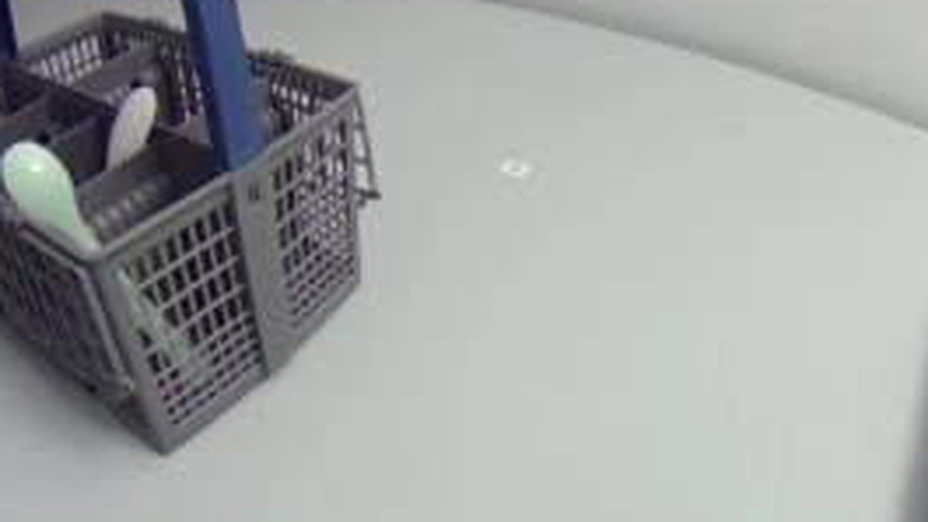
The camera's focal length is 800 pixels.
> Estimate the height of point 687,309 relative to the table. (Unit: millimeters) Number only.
0
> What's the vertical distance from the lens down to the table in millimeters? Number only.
281
